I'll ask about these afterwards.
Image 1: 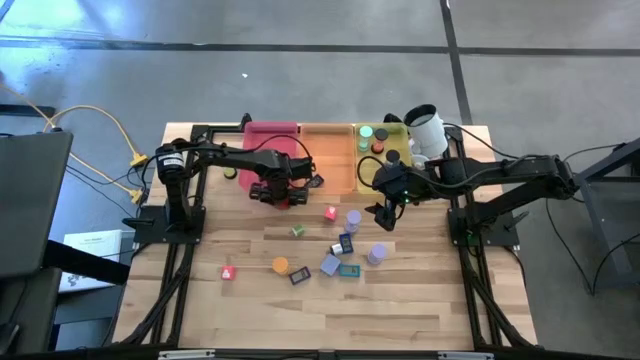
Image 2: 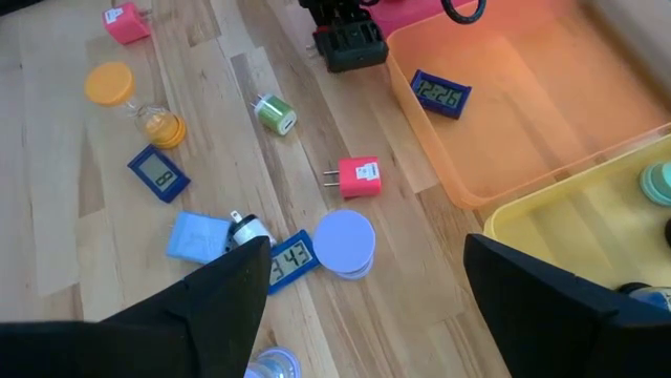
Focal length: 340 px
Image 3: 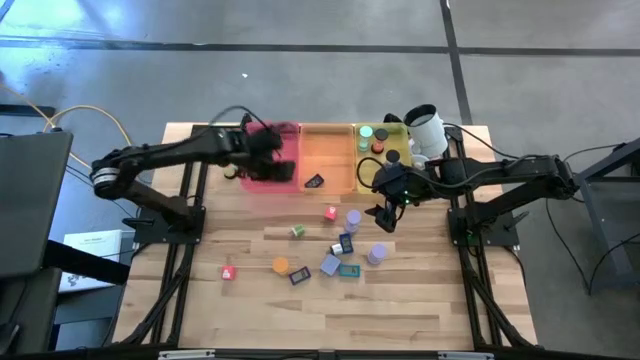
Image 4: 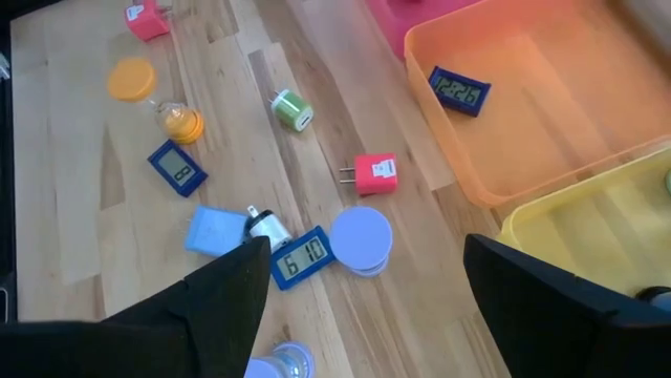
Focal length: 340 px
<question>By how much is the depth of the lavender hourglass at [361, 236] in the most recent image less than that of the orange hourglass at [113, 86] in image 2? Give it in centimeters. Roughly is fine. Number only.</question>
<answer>6</answer>
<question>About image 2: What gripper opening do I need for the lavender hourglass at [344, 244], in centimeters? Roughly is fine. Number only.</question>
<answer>4</answer>
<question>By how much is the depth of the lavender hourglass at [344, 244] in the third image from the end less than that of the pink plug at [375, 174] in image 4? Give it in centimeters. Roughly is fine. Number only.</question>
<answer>8</answer>
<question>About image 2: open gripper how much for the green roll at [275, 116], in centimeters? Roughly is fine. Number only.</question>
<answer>3</answer>
